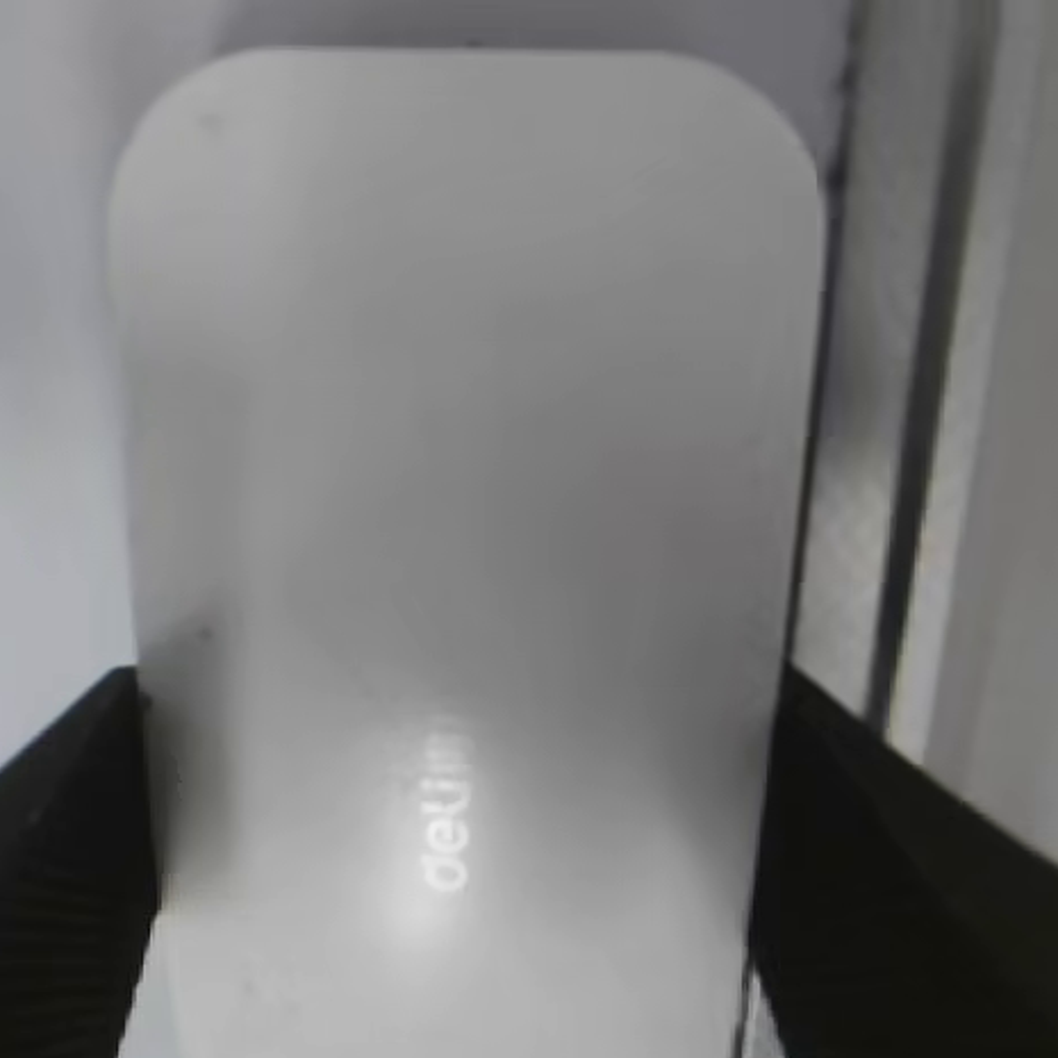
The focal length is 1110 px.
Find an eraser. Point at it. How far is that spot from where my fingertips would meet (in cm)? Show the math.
Where the fingertips would meet: pixel (447, 738), depth ≈ 12.1 cm
Eraser: pixel (453, 410), depth ≈ 10.2 cm
Ahead = object depth − fingertip depth = 10.2 − 12.1 = -1.9 cm
Right of the fingertips ≈ 0.1 cm
Down from the fingertips ≈ -3.4 cm
Straight-line distance = √(ahead² + right² + down²) = √((-1.9)² + 0.1² + (-3.4)²) = 3.9 cm
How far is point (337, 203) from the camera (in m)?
0.099
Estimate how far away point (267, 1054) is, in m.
0.123
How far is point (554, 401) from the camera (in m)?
0.102
